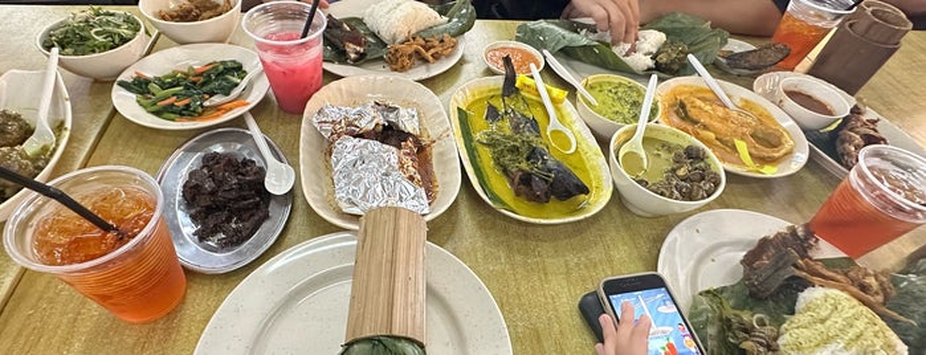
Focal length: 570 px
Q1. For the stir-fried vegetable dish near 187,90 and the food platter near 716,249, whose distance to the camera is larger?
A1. I'd go with the stir-fried vegetable dish.

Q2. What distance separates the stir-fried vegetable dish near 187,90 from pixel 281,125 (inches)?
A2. It's about 4.5 inches.

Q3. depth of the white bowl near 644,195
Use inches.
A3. 22.5 inches.

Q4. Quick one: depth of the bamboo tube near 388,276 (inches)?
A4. Approximately 17.3 inches.

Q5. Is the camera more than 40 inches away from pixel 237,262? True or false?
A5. False.

